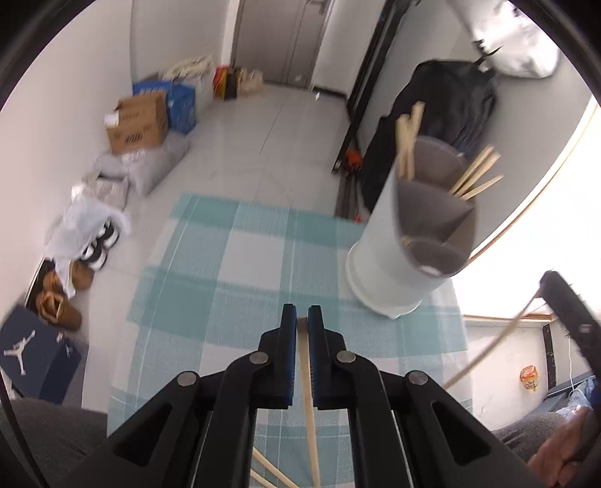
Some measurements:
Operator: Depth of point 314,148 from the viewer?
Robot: Around 121.5 cm.
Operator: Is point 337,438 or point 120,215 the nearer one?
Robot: Point 337,438.
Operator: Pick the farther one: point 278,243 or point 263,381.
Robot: Point 278,243.
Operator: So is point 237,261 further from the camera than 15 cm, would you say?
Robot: Yes.
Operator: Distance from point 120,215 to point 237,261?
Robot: Around 65.9 cm.
